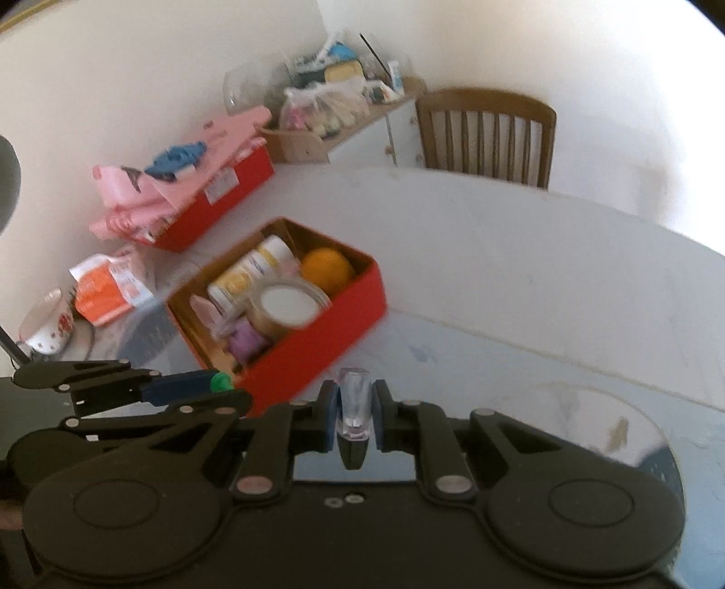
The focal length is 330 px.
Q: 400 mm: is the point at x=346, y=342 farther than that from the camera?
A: No
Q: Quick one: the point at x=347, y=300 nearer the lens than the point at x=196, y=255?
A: Yes
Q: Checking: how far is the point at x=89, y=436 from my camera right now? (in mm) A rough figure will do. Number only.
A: 111
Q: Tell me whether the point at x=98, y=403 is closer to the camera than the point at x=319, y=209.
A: Yes
